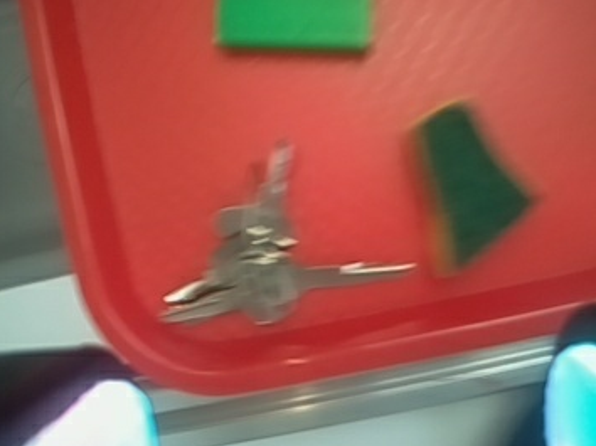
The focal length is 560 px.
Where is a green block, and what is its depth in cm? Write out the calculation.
Position in the image: (268, 9)
Opposite edges: (218, 9), (371, 12)
Size in the image = sqrt((371 - 218)^2 + (12 - 9)^2) = 153 px
True size ≈ 6.6 cm
Depth = focal length * true size / size in the image = 560 * 6.6 / 153 = 24.2 cm
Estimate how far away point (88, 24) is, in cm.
24.9
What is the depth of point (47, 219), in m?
0.254
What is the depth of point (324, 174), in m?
0.241
